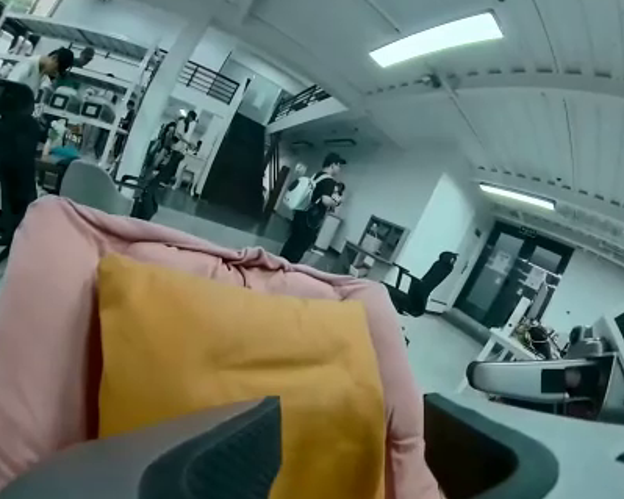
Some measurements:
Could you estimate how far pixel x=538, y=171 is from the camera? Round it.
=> 235 centimetres
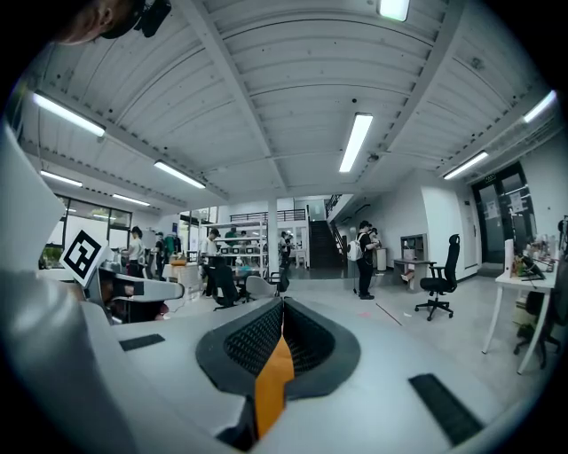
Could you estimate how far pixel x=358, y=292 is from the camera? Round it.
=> 285 centimetres
